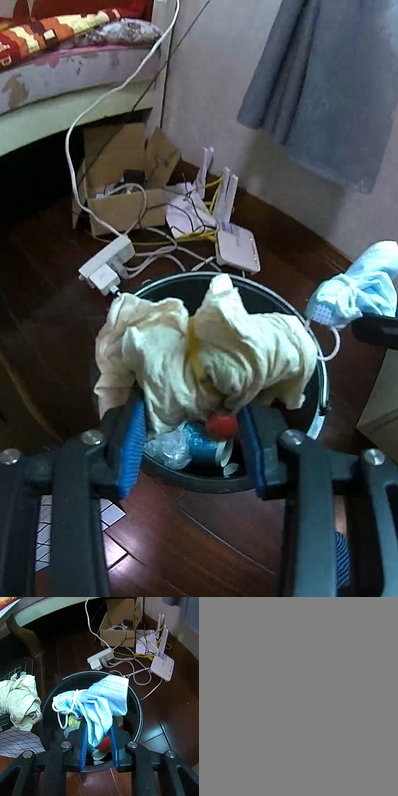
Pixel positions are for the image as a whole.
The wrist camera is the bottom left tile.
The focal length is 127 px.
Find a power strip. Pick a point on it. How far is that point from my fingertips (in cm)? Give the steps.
Where the fingertips would meet: pixel (98, 723), depth ~ 12.9 cm
Power strip: pixel (99, 658), depth ~ 61.3 cm
Ahead = object depth - fingertip depth = 61.3 - 12.9 = 48.4 cm
Right of the fingertips ~ 1.3 cm
Down from the fingertips ~ -18.3 cm
Distance = sqrt(ahead**2 + right**2 + down**2) = sqrt(48.4**2 + 1.3**2 + (-18.3)**2) = 51.8 cm
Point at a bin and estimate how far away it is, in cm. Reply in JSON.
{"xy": [135, 696], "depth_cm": 26.7}
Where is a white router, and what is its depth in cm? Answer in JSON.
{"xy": [162, 667], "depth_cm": 54.0}
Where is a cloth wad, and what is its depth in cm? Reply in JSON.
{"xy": [19, 699], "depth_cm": 12.0}
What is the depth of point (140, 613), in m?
0.550
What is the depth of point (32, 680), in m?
0.143
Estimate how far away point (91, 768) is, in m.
0.205
